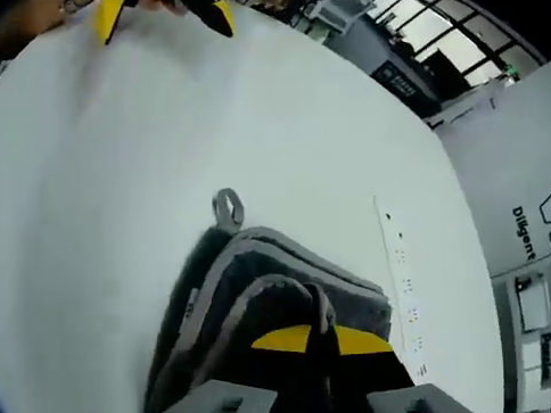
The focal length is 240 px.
Operator: Is the spot at x=131, y=216 or the spot at x=270, y=349 the nearer one? Tell me briefly.
Robot: Looks like the spot at x=270, y=349.
Operator: Estimate the extra distance from the camera to the spot at x=458, y=105 compared with the spot at x=179, y=51. Answer in a sentence.
Robot: The spot at x=458, y=105 sits 1399 mm further back.
Operator: Give me the depth of the spot at x=377, y=173. Tell me briefly.
Robot: 354 mm or so.
Operator: depth of the spot at x=327, y=157
Tell me briefly.
Robot: Roughly 301 mm.
Operator: Depth estimate for the spot at x=447, y=312, please. Tell me briefly.
Robot: About 307 mm.
